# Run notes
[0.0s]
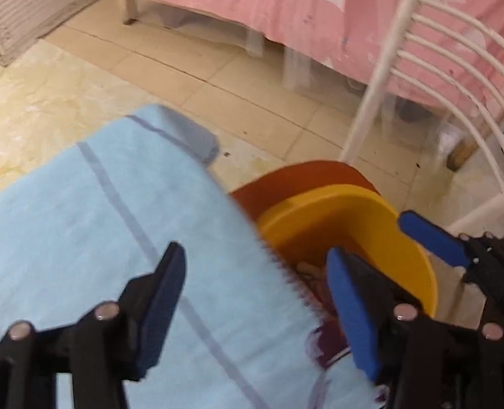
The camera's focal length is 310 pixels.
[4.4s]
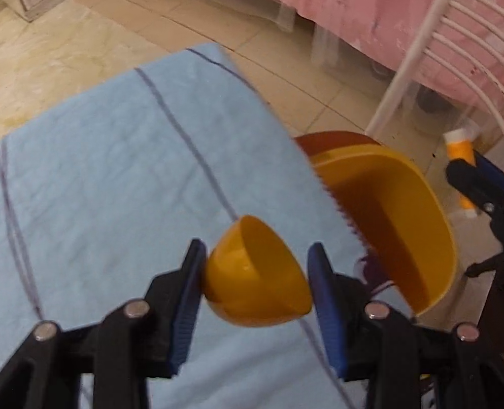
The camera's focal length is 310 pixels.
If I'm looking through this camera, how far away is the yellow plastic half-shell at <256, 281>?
3.8 inches
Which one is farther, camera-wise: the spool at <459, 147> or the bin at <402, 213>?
The bin
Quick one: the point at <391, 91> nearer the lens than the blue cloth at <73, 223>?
No
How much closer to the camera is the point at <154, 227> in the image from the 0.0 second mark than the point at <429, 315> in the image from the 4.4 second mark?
27.0 inches
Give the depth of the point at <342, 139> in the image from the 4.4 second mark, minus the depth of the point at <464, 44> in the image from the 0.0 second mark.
13.3 inches
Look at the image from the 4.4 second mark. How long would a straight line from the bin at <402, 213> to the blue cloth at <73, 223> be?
16.6 inches
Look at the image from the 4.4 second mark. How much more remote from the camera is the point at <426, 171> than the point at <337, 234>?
36.4 inches
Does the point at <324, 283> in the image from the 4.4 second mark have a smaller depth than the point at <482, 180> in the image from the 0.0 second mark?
Yes
